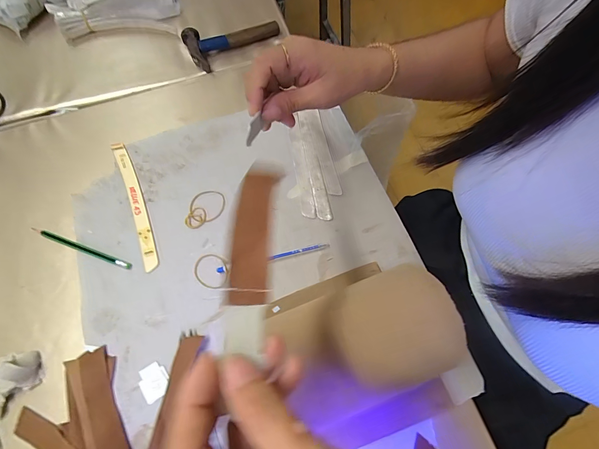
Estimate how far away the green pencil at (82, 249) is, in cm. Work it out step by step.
Opposite edges: (32, 229), (132, 267)
Actual size across the view ≈ 13.5 cm
Apparent size = √((132 - 32)² + (267 - 229)²) = 107 px
Focal length ≈ 320 px
Depth = focal length · actual size / apparent size = 320 · 13.5 / 107 = 40.4 cm
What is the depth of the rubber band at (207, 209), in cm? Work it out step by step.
Opposite edges: (184, 220), (225, 199)
Actual size across the view ≈ 6.1 cm
Apparent size = √((225 - 184)² + (220 - 199)²) = 46 px
Depth = focal length · actual size / apparent size = 320 · 6.1 / 46 = 42.4 cm
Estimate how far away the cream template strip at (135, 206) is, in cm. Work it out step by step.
Opposite edges: (119, 143), (154, 269)
Actual size across the view ≈ 17.7 cm
Apparent size = √((154 - 119)² + (269 - 143)²) = 131 px
Depth = focal length · actual size / apparent size = 320 · 17.7 / 131 = 43.2 cm
